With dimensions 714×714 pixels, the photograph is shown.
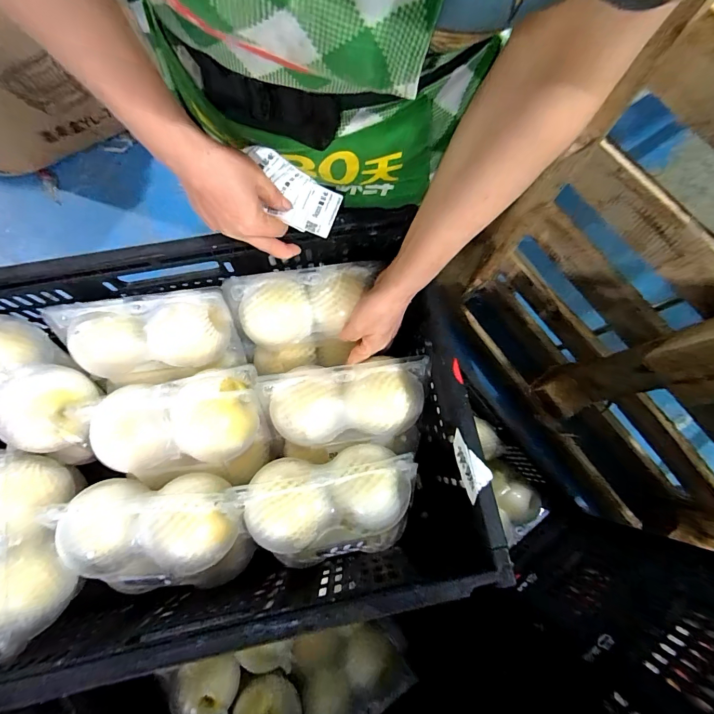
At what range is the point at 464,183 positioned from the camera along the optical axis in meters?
0.310

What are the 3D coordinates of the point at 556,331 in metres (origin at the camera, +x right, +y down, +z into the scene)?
(0.558, -0.071, 1.060)

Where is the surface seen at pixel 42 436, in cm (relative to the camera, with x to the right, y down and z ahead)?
(-33.3, 8.5, 40.1)

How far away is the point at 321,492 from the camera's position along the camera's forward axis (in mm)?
403

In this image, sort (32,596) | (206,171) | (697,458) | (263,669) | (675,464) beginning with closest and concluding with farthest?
(206,171)
(32,596)
(263,669)
(697,458)
(675,464)

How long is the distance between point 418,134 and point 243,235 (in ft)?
0.614

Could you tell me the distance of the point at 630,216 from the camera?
666 mm

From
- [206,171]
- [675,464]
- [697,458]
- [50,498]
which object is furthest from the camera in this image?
[675,464]

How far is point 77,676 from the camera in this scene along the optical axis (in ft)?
1.050

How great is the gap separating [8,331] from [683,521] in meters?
1.444

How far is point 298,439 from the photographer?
1.437 feet

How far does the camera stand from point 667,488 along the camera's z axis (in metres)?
1.027

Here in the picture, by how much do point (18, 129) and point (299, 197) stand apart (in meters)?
1.235

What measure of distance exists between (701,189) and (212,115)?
165.1cm

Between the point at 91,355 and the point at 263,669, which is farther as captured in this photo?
the point at 263,669

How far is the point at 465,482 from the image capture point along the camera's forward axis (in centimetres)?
38.5

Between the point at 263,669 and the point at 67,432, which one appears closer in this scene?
the point at 67,432

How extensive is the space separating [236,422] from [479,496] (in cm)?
27.2

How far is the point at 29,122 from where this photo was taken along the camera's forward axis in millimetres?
1106

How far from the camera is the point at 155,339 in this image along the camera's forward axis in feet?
1.463

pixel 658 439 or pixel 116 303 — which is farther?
pixel 658 439

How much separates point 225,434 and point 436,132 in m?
0.374

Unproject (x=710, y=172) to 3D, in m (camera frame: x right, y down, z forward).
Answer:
(1.218, -0.634, 1.303)
